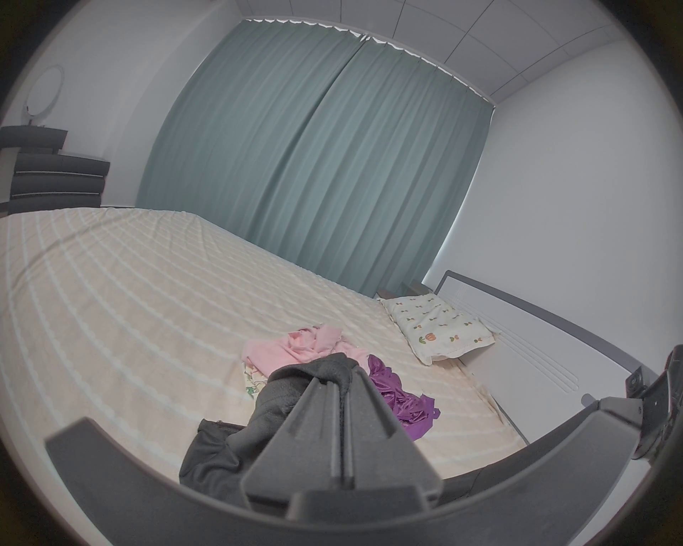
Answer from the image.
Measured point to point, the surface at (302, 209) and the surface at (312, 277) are 674 mm apart.
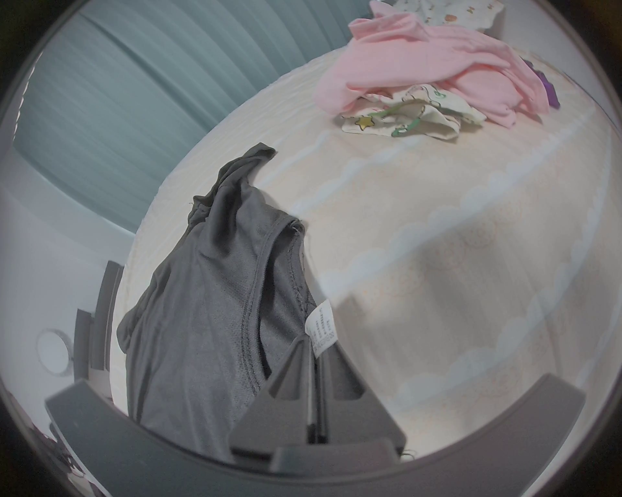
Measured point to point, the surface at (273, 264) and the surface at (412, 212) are 99 mm apart.
